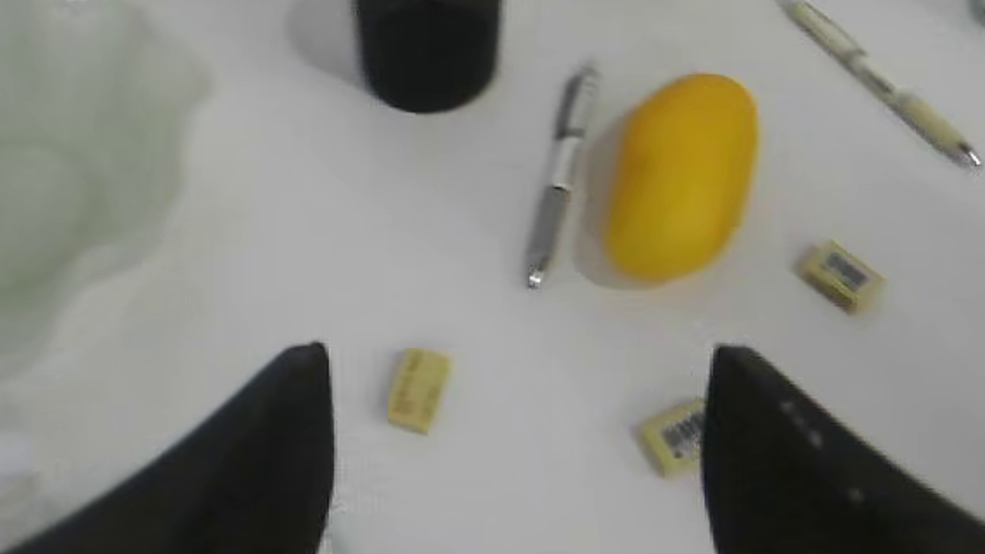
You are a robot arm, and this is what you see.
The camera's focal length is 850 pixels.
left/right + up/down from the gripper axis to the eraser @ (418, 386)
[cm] 3.8 cm left, 13.9 cm down
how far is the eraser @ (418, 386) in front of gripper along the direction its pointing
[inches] 8.0 in
